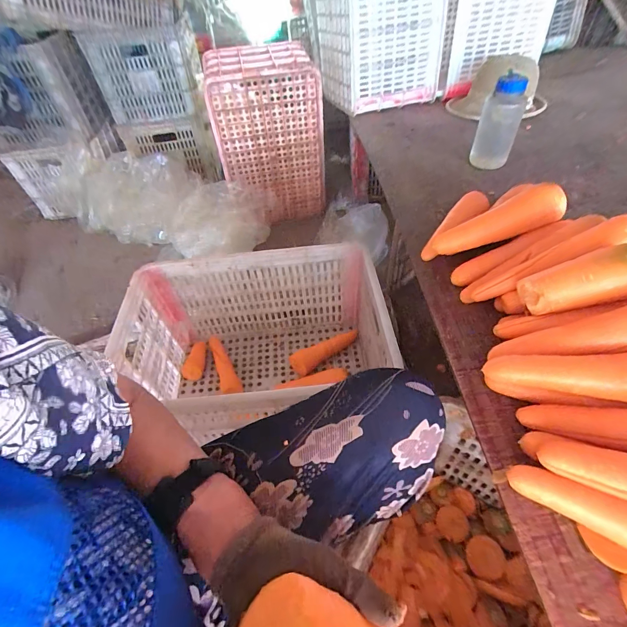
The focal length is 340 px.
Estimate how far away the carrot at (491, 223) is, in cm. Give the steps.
Edge pixels: (432, 243), (566, 195)
Physical size ≈ 23.1 cm
Apparent size = √((566 - 432)² + (243 - 195)²) = 142 px
Depth = focal length · physical size / apparent size = 340 · 23.1 / 142 = 55.3 cm
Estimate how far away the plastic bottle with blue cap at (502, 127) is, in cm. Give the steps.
Edge pixels: (516, 73), (482, 170)
Physical size ≈ 22.2 cm
Apparent size = √((516 - 482)² + (170 - 73)²) = 103 px
Depth = focal length · physical size / apparent size = 340 · 22.2 / 103 = 73.3 cm
